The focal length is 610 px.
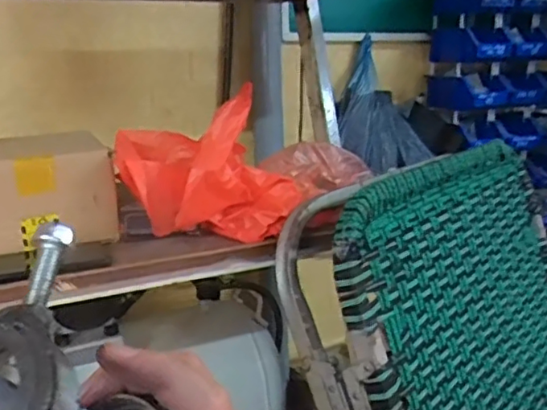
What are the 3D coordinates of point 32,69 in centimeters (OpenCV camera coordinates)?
(-48.8, -27.5, 122.8)

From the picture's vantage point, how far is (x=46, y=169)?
0.73 metres

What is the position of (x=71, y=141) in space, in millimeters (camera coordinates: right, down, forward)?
(-265, -83, 797)

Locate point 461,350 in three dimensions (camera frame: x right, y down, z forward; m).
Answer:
(0.257, 0.199, 0.842)

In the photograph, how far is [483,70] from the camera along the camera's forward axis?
1543mm

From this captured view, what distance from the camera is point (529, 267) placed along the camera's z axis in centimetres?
106.3

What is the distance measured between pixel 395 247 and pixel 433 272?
0.308ft

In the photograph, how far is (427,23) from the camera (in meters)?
1.55

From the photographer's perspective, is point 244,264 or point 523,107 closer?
point 244,264

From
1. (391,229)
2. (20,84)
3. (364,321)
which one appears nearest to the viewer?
(364,321)

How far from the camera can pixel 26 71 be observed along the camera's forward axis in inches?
48.17

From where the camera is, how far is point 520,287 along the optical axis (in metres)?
1.03

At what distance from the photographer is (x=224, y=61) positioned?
138.5cm

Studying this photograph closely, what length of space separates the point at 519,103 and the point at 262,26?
725 millimetres

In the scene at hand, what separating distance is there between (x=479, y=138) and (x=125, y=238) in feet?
3.80

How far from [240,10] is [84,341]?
75.7 cm

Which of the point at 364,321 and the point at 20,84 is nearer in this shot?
the point at 364,321

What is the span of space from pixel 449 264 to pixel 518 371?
9.48 inches

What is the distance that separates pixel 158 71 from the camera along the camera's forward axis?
4.428 ft

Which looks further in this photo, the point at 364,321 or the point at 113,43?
the point at 113,43

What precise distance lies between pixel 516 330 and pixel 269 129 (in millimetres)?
723

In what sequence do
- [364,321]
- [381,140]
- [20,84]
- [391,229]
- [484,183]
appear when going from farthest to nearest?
1. [381,140]
2. [20,84]
3. [484,183]
4. [391,229]
5. [364,321]

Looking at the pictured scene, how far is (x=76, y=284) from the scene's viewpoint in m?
0.71
